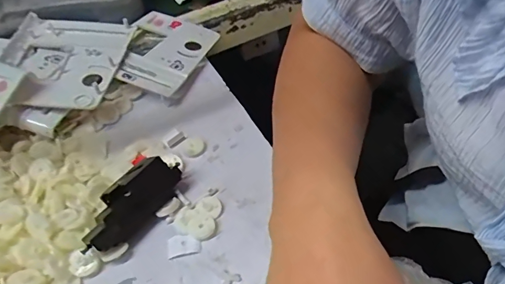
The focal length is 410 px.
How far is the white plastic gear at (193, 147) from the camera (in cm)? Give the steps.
Edges: (181, 147), (206, 147)
Physical size ≈ 2.5 cm
Apparent size = 206 - 181 = 25 px
Distance from the camera = focal length · physical size / apparent size = 410 · 2.5 / 25 = 41.0 cm
